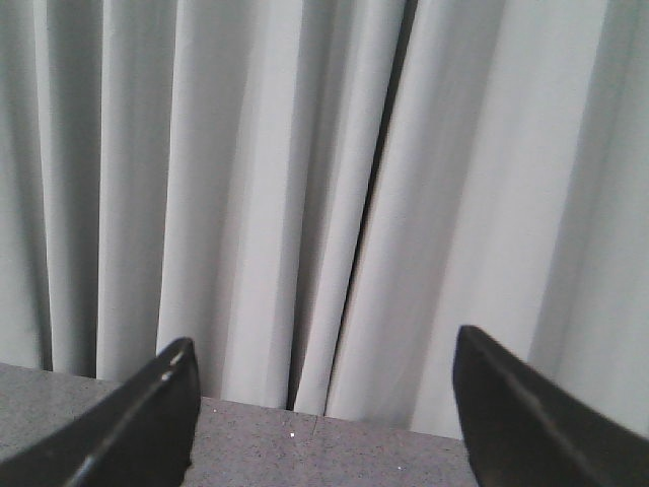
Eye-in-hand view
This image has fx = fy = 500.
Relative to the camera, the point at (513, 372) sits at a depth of 8.9 centimeters.
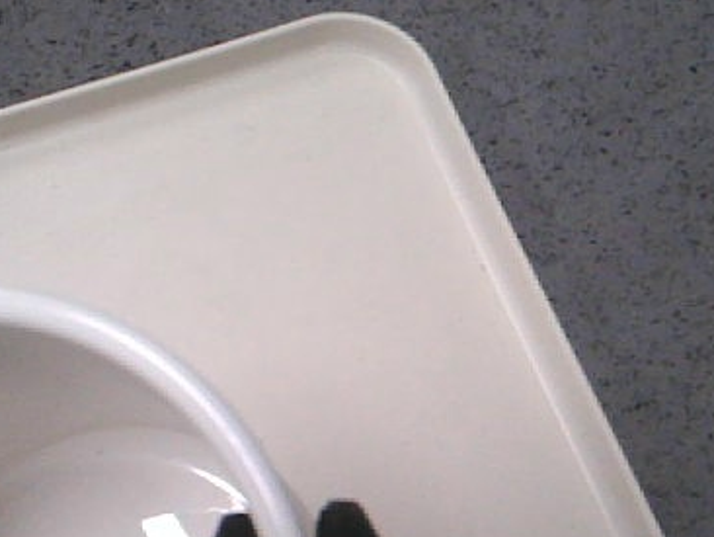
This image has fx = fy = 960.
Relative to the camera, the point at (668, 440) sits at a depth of 31.4 centimeters.
